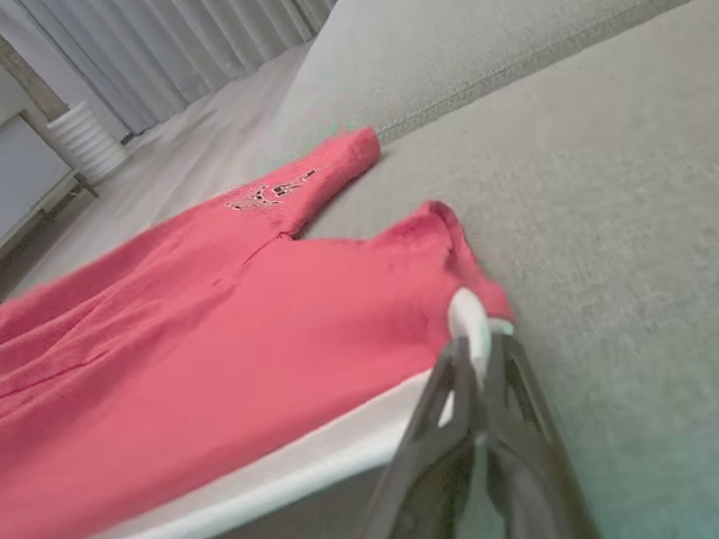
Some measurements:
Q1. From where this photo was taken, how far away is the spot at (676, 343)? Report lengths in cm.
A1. about 13.0 cm

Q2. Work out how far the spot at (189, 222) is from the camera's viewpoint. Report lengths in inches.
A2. about 14.5 in

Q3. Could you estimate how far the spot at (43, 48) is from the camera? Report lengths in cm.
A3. about 352.3 cm

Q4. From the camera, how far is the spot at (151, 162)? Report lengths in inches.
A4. about 120.6 in

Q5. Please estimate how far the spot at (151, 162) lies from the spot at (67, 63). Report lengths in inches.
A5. about 44.9 in

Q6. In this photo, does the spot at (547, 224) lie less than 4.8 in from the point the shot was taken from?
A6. nope

